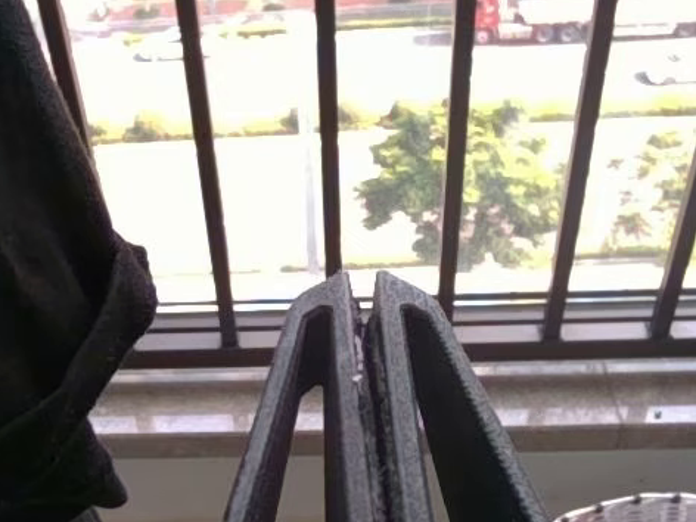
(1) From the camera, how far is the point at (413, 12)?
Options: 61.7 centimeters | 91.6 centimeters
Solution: 91.6 centimeters
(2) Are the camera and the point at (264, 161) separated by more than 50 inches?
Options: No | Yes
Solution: No
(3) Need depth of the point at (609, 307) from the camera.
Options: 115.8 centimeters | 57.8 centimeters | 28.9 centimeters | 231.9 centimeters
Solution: 115.8 centimeters
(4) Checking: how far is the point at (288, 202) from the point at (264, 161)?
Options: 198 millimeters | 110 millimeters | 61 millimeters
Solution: 61 millimeters
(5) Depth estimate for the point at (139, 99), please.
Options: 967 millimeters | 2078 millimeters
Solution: 967 millimeters
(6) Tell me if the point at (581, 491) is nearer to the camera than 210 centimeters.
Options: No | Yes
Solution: Yes
